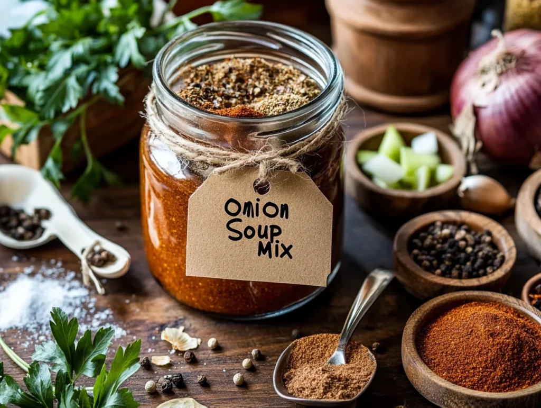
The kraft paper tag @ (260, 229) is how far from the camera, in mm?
approx. 431 millimetres
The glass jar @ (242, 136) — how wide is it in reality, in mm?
approx. 91 millimetres
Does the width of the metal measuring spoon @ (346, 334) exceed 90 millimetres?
no
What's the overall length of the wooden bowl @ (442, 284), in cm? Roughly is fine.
approx. 6 centimetres
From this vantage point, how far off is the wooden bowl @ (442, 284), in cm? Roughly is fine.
approx. 46 centimetres
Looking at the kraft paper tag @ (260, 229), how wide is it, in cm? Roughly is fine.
approx. 6 centimetres
